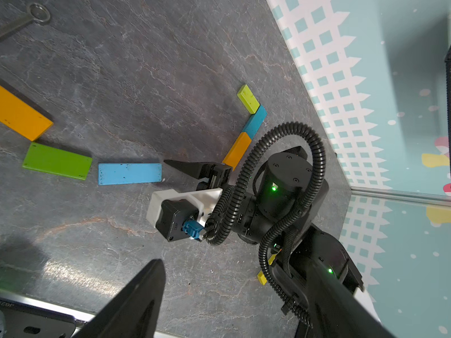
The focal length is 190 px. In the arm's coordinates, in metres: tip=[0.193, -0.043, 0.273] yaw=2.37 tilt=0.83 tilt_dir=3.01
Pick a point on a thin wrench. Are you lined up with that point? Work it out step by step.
Thin wrench: at (37, 14)
Spot straight below the gripper: (122, 197)
Offset right in the image ~ -0.088 m
Offset up in the image ~ 0.220 m
Image right, in the arm's axes = (cos(yaw), sin(yaw)) = (cos(2.37), sin(2.37)) = (-0.717, 0.697)
Image up, in the arm's axes = (-sin(yaw), cos(yaw)) = (-0.697, -0.717)
Move = offset right * image right + offset up * image up = -0.088 * (-0.717, 0.697) + 0.220 * (-0.697, -0.717) = (-0.090, -0.219) m
Target = tip + move = (0.193, -0.043) + (-0.090, -0.219) = (0.103, -0.262) m
Length of the move = sqrt((-0.090)**2 + (-0.219)**2) = 0.237 m
Lined up (within 0.02 m)? 0.237 >= 0.02, so no
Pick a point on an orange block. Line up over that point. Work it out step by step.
Orange block: at (232, 159)
Spot straight below the gripper: (122, 197)
Offset right in the image ~ 0.211 m
Offset up in the image ~ 0.056 m
Image right, in the arm's axes = (cos(yaw), sin(yaw)) = (cos(2.37), sin(2.37)) = (-0.717, 0.697)
Image up, in the arm's axes = (-sin(yaw), cos(yaw)) = (-0.697, -0.717)
Move = offset right * image right + offset up * image up = 0.211 * (-0.717, 0.697) + 0.056 * (-0.697, -0.717) = (-0.190, 0.107) m
Target = tip + move = (0.193, -0.043) + (-0.190, 0.107) = (0.003, 0.064) m
Length of the move = sqrt((-0.190)**2 + 0.107**2) = 0.218 m
Lined up before moving (within 0.02 m)? 0.218 >= 0.02, so no
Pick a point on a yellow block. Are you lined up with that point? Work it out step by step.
Yellow block: at (245, 95)
Spot straight below the gripper: (122, 197)
Offset right in the image ~ 0.249 m
Offset up in the image ~ 0.192 m
Image right, in the arm's axes = (cos(yaw), sin(yaw)) = (cos(2.37), sin(2.37)) = (-0.717, 0.697)
Image up, in the arm's axes = (-sin(yaw), cos(yaw)) = (-0.697, -0.717)
Move = offset right * image right + offset up * image up = 0.249 * (-0.717, 0.697) + 0.192 * (-0.697, -0.717) = (-0.312, 0.036) m
Target = tip + move = (0.193, -0.043) + (-0.312, 0.036) = (-0.119, -0.007) m
Length of the move = sqrt((-0.312)**2 + 0.036**2) = 0.314 m
Lined up (within 0.02 m)? 0.314 >= 0.02, so no
